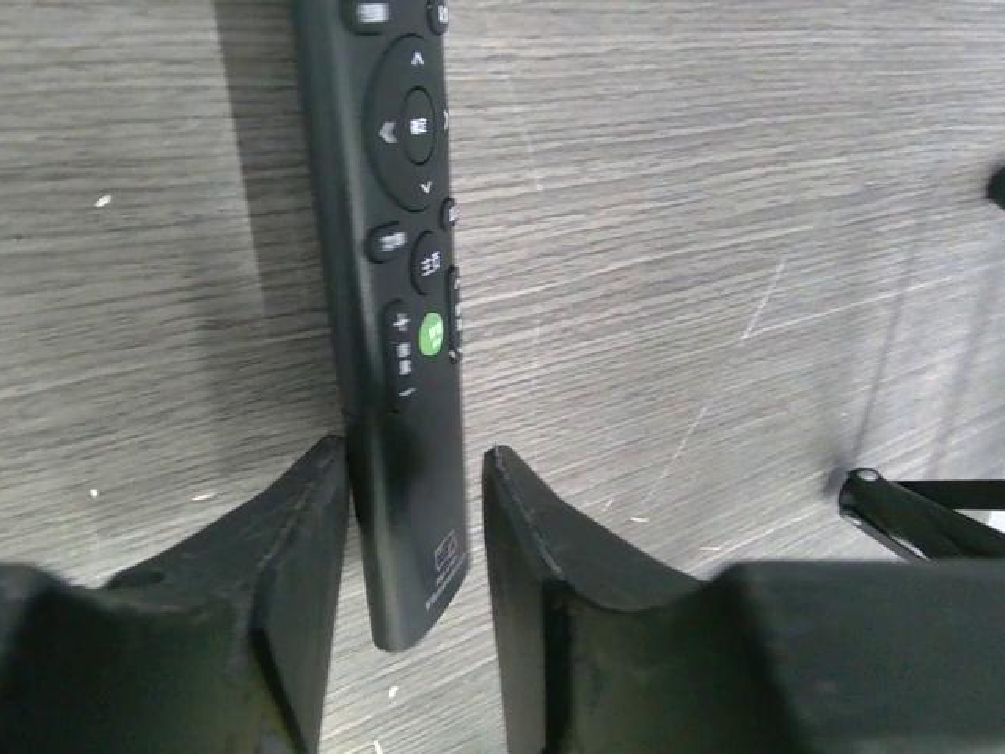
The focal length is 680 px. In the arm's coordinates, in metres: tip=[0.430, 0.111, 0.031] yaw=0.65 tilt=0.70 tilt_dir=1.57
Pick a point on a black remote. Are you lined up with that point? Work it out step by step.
Black remote: at (371, 40)
Where the gripper would land, going straight down: (413, 456)
Gap right in the image ~ -0.012 m
Gap up in the image ~ 0.080 m
Image right, in the arm's axes = (cos(yaw), sin(yaw)) = (cos(0.65), sin(0.65)) = (0.796, 0.605)
Image up, in the arm's axes = (-sin(yaw), cos(yaw)) = (-0.605, 0.796)
Move = gap right * image right + gap up * image up = -0.012 * (0.796, 0.605) + 0.080 * (-0.605, 0.796) = (-0.058, 0.056) m
Goal = tip + move = (0.430, 0.111) + (-0.058, 0.056) = (0.372, 0.167) m
Distance to move = sqrt((-0.058)**2 + 0.056**2) = 0.081 m
Lined up (within 0.02 m)? 0.081 >= 0.02, so no
